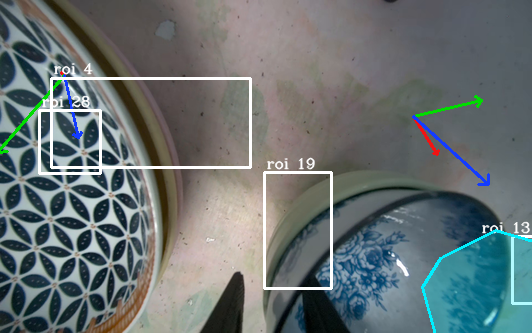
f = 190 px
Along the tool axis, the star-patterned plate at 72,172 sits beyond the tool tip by 1.5 in.
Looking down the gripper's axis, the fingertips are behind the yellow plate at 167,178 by 0.8 in.
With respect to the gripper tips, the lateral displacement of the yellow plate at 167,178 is 2.0 in to the left.
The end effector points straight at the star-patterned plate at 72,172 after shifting 4.5 in to the left and 1.5 in up.
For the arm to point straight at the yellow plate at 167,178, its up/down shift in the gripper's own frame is 1.7 in up.
